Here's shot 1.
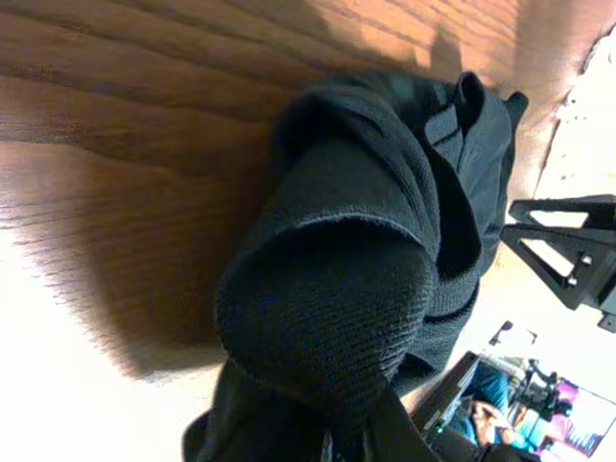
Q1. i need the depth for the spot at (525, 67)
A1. 14.6 in

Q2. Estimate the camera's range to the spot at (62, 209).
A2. 4.8 in

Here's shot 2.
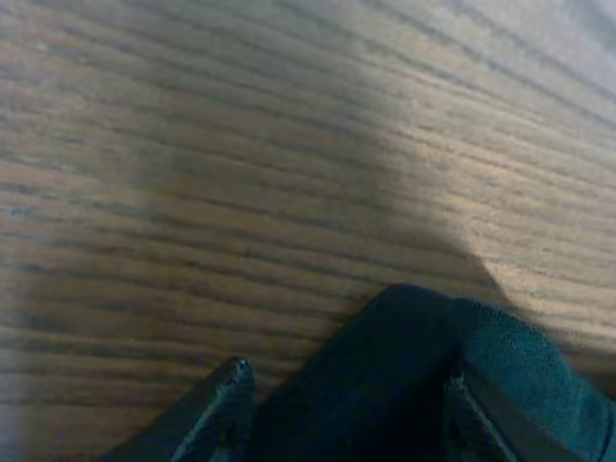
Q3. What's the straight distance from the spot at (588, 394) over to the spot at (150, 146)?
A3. 5.8 in

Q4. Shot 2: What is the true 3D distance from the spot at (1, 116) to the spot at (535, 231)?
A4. 5.8 in

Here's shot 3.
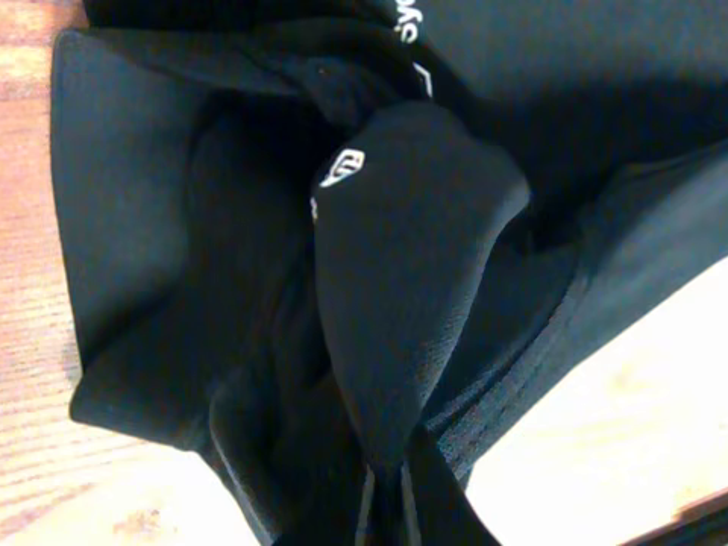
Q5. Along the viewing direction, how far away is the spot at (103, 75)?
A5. 7.8 in

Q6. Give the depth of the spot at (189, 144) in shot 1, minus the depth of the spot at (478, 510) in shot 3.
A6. -7.3 in

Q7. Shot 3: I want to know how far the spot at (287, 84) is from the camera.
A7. 8.1 in

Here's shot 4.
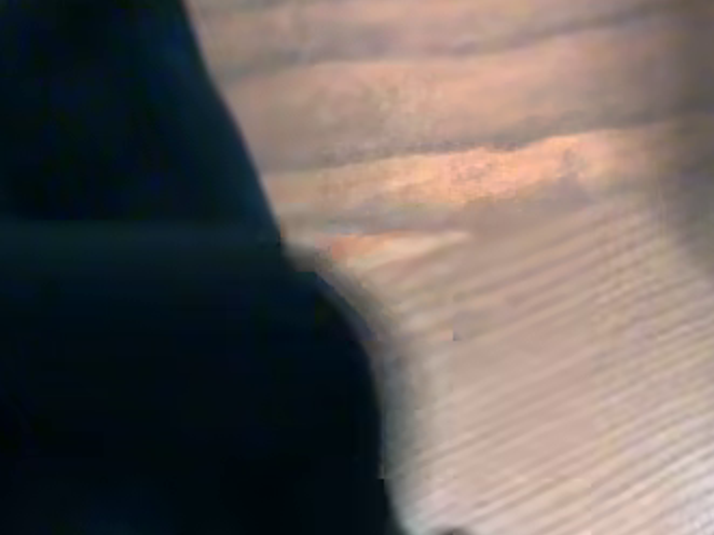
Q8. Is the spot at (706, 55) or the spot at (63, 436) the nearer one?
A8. the spot at (63, 436)

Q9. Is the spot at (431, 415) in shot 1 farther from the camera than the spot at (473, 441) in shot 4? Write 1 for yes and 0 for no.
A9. 1

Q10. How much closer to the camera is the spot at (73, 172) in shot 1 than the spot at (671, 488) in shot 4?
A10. 4.0 in

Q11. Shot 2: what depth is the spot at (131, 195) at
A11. 3.9 in

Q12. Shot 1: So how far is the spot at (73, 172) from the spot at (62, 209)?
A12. 0.4 in

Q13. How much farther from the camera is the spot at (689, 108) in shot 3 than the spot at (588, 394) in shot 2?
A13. 6.0 in

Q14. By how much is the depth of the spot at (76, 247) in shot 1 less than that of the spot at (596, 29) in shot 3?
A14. 4.7 in

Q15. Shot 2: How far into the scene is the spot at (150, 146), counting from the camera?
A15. 4.0 in

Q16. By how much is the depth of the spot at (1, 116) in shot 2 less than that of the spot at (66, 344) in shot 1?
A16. 1.8 in

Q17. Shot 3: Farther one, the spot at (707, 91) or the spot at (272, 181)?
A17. the spot at (707, 91)

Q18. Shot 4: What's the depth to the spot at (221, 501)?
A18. 5.6 in

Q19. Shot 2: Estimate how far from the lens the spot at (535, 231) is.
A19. 5.2 in

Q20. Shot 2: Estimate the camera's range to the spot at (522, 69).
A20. 5.4 in

